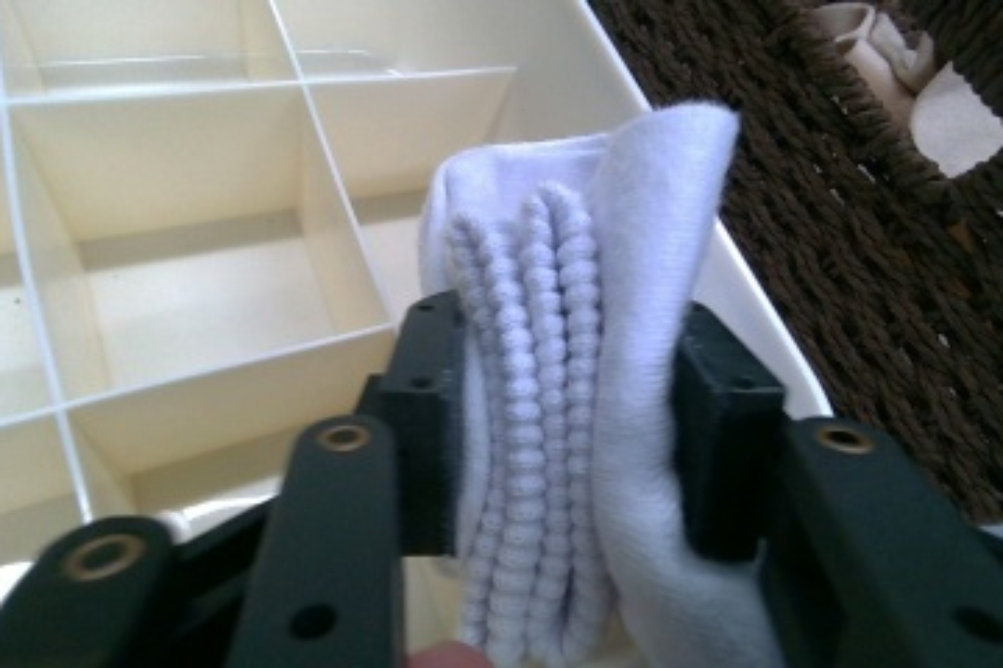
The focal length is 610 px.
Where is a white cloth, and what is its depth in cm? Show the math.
Pixel: (625, 185)
Edges: (574, 140), (611, 603)
Size in pixels = √((611 - 574)² + (603 - 140)²) = 464 px
Real size ≈ 8.1 cm
Distance = focal length · real size / size in pixels = 610 · 8.1 / 464 = 10.6 cm
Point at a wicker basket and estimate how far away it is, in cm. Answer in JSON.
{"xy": [918, 265], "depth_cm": 16.6}
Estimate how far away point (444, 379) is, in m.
0.080
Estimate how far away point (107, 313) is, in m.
0.149
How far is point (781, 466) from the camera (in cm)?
7.3
